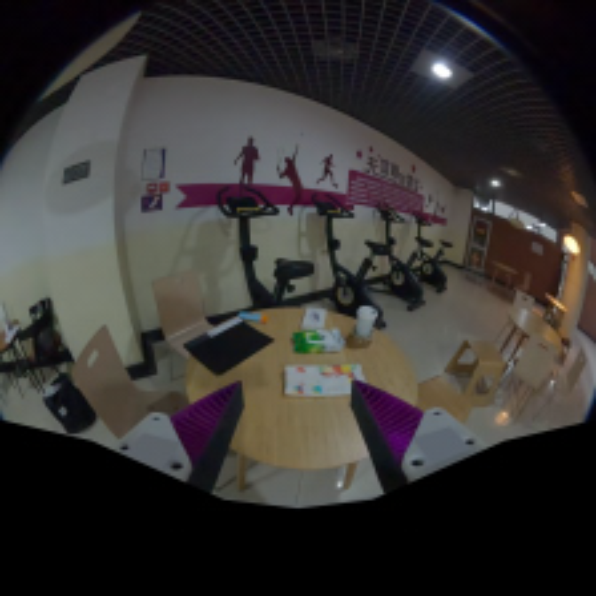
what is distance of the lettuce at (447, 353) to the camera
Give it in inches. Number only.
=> not visible
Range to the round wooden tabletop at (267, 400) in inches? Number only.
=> 27.0
